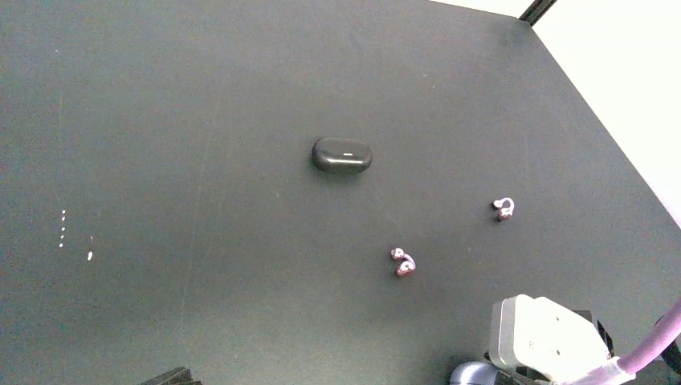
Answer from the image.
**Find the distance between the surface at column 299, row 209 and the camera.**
0.336 meters

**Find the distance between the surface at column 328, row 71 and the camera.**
0.446 meters

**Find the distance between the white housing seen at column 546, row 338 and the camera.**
0.198 meters

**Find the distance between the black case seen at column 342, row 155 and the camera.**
0.358 meters

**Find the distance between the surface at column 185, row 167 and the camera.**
0.313 meters

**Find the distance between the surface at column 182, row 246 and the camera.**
0.280 meters

